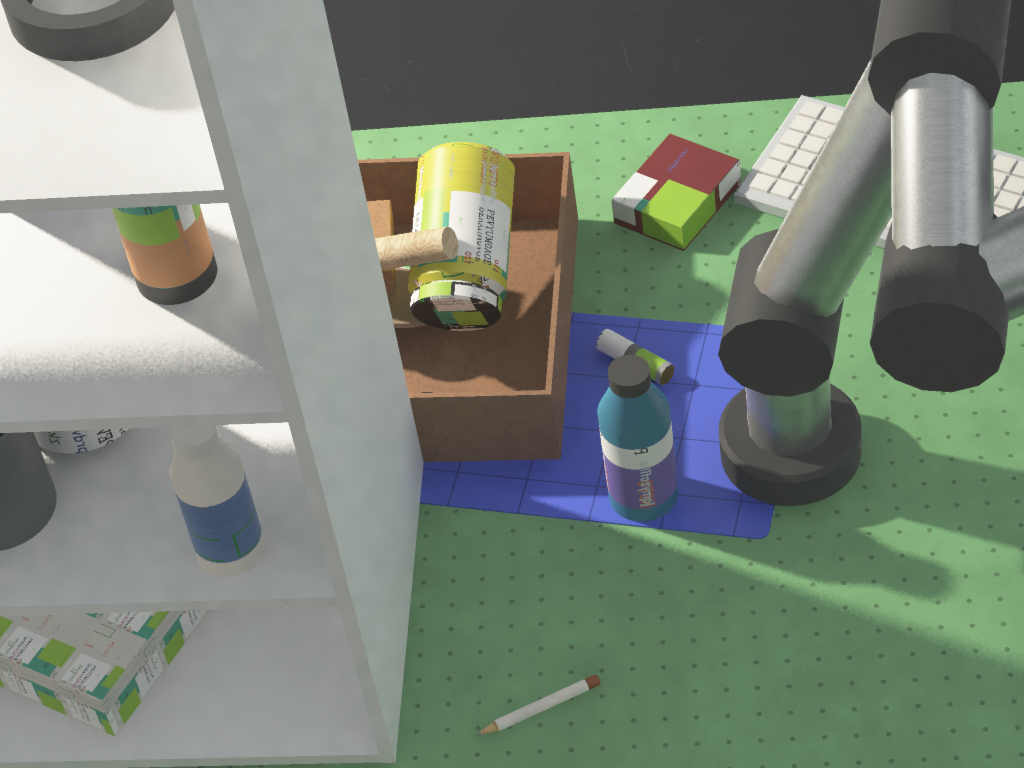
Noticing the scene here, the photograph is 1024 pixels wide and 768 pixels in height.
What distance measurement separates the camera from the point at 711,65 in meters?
3.397

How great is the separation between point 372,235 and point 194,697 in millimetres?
356

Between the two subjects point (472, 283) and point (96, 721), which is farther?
point (472, 283)

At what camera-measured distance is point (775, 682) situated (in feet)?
5.915

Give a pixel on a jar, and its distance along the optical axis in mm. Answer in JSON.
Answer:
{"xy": [480, 227], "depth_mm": 1971}

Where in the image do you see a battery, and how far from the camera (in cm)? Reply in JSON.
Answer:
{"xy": [626, 346], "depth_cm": 200.3}

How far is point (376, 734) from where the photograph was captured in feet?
5.798

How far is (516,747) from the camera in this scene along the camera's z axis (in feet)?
5.877

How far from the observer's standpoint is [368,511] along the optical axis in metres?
1.724

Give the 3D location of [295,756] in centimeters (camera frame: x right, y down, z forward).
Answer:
(-15.1, 26.0, 179.4)

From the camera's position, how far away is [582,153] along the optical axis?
2.183 meters

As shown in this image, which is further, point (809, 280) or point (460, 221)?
point (460, 221)

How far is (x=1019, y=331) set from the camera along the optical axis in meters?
1.994

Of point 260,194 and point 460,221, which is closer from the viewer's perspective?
point 260,194

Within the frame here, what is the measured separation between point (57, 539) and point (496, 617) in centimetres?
33.8

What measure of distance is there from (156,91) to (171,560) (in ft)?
1.226

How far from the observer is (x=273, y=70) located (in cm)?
147.1

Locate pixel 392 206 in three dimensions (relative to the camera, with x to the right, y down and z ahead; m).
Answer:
(-0.099, -0.147, 2.128)

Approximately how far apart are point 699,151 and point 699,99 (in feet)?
4.086
